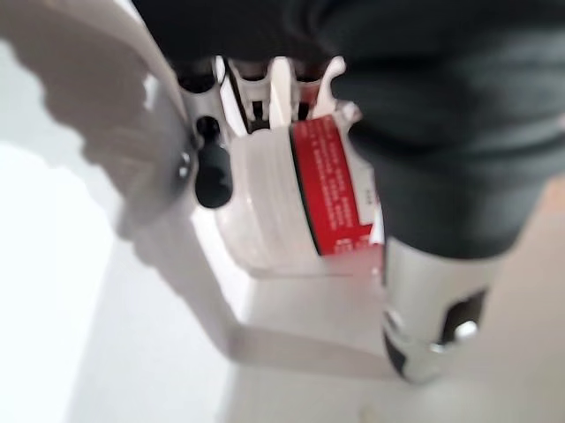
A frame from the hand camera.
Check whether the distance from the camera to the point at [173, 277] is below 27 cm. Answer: Yes
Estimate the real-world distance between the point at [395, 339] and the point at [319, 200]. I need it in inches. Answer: 2.3 in
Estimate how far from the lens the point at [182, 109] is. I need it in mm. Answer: 125 mm
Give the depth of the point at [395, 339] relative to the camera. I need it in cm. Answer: 8.7 cm
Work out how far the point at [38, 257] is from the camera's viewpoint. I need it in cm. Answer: 7.2 cm
